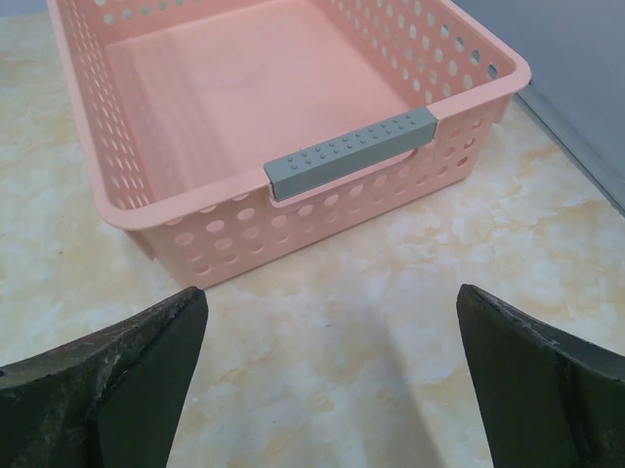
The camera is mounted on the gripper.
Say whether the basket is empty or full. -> Empty
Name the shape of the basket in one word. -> Rectangular
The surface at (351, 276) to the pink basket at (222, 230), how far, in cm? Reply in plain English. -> They're about 8.1 cm apart.
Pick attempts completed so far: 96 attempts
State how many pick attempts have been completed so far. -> 96 attempts
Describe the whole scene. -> A pink plastic basket with perforated sides and a grey handle sits on a cream, marble-patterned surface. Two dark gripper fingers reach in from the bottom corners, and a plain grey-blue surface is visible at the upper right.
